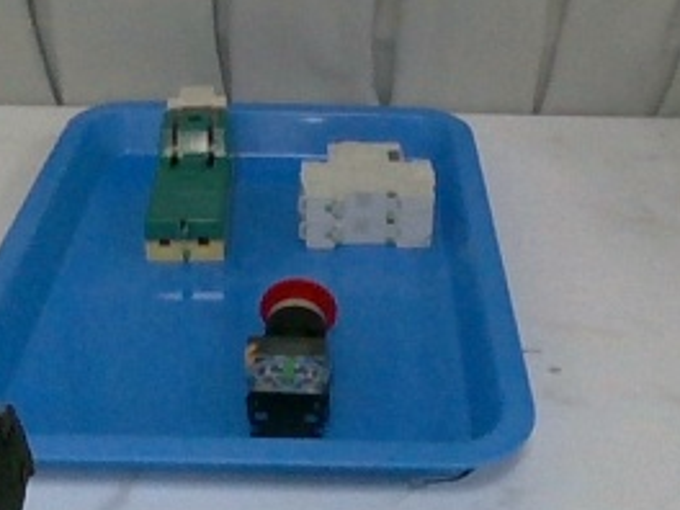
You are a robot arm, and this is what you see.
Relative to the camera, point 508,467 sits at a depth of 0.460 meters.
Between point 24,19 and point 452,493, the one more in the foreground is point 452,493.
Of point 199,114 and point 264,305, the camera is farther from point 199,114.
